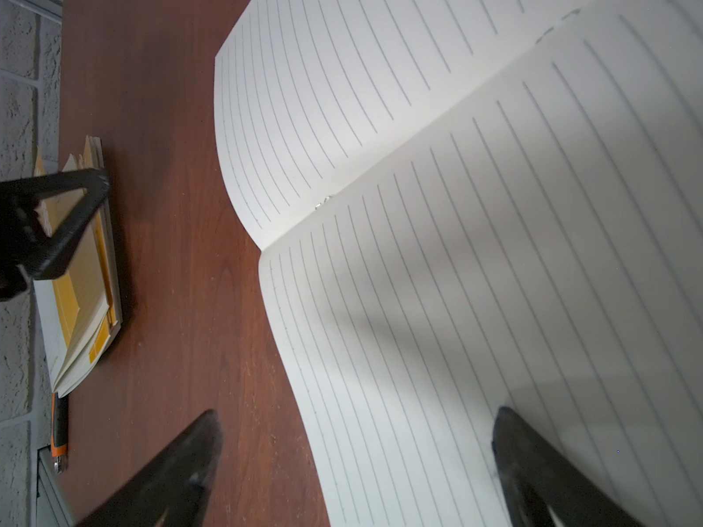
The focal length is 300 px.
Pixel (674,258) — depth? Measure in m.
It's roughly 0.070m from the lens.
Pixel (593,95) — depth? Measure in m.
It's roughly 0.077m from the lens.
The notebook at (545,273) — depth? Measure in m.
It's roughly 0.086m from the lens.
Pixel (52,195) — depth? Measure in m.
It's roughly 0.214m from the lens.
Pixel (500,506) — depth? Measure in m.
It's roughly 0.095m from the lens.
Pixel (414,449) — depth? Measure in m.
It's roughly 0.112m from the lens.
